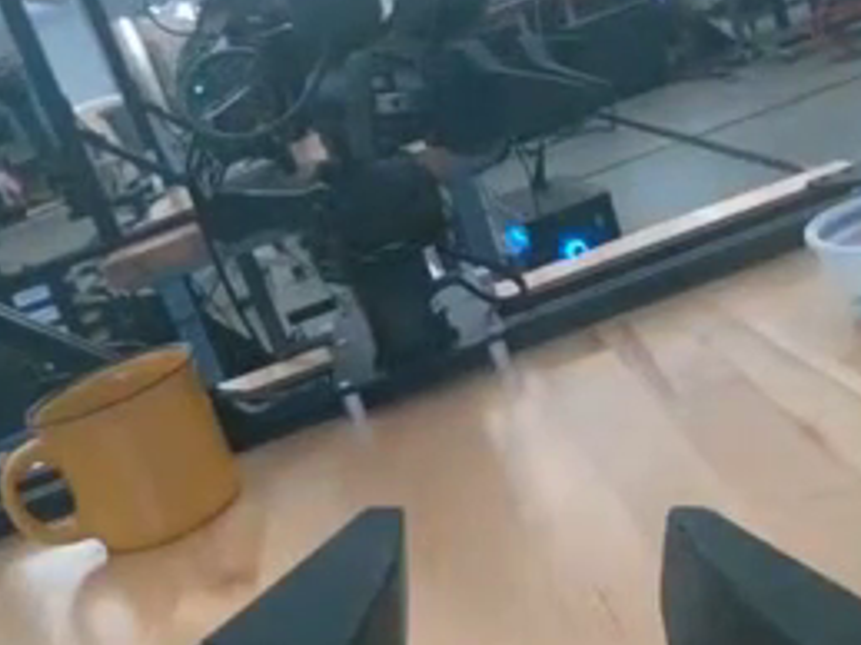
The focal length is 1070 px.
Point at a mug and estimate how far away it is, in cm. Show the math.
Pixel: (131, 437)
Edge pixels: (5, 507), (214, 423)
Size in the image = sqrt((214 - 5)^2 + (507 - 423)^2) = 225 px
True size: about 14.2 cm
Distance from the camera = focal length * true size / size in the image = 1070 * 14.2 / 225 = 67.5 cm
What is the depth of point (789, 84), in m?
4.781
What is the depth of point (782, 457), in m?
0.500
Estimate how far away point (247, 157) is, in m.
0.685
